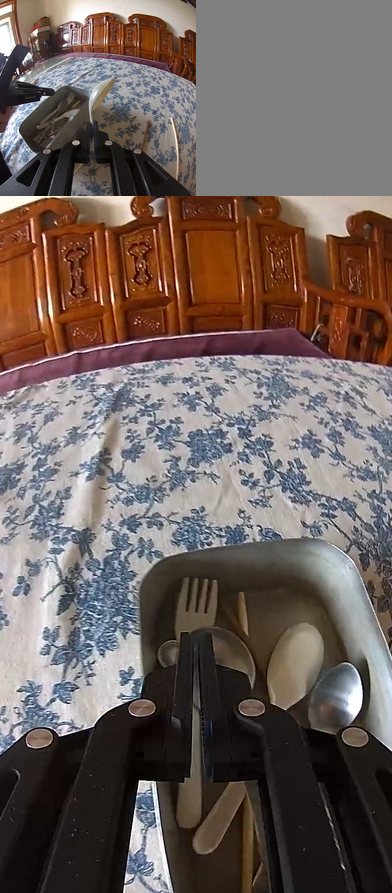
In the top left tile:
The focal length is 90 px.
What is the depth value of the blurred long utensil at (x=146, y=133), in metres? Roughly 0.201 m.
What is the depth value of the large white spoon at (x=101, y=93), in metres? Roughly 0.131 m.
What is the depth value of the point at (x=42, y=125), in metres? Roughly 0.231 m.
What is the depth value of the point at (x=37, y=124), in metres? Roughly 0.226 m.
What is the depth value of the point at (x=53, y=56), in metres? Roughly 1.446 m.
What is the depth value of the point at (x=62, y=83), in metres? Roughly 0.411 m.
